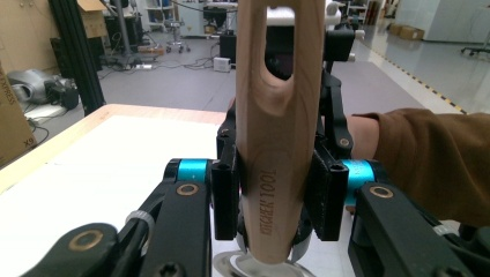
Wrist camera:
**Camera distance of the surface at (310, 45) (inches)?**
about 2.6 in

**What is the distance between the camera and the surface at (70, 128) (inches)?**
about 21.7 in

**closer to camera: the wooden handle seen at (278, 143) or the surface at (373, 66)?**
the wooden handle seen at (278, 143)

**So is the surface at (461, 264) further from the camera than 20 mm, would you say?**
yes

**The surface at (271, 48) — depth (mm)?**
about 157 mm

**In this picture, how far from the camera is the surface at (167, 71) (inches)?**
about 121.7 in

